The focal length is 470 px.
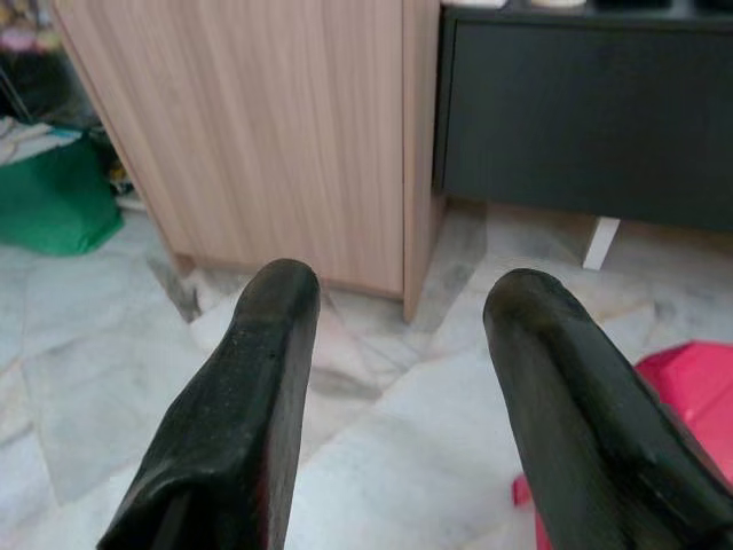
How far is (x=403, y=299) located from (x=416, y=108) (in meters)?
0.393

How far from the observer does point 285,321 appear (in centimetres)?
7.6

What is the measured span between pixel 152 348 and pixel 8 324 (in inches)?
14.48

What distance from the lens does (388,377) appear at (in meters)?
0.902

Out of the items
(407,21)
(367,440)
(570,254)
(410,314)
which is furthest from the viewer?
(570,254)

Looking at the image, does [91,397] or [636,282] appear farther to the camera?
[636,282]

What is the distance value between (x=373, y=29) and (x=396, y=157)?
0.187 metres

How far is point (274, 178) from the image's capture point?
0.819 metres

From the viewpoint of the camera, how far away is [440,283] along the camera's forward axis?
3.498 feet

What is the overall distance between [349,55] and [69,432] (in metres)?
0.826

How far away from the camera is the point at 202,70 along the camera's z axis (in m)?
0.707

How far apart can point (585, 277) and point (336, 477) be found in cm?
69.9

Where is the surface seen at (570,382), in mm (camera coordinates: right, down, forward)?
(29, 16, 67)

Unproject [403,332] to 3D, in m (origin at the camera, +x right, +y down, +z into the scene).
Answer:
(0.073, 0.123, 0.975)

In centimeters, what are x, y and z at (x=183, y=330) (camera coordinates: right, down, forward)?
(-40.0, 12.3, 100.5)

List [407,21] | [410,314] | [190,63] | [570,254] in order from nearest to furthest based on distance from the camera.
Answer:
[407,21] → [190,63] → [410,314] → [570,254]

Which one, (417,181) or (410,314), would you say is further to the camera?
(410,314)

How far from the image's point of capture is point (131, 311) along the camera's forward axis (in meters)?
1.051

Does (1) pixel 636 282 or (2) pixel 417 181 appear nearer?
(2) pixel 417 181

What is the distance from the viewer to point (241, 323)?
0.243ft

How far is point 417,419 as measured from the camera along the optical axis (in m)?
0.839

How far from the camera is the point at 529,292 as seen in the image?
0.302 ft

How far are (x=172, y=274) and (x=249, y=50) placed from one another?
64.3cm
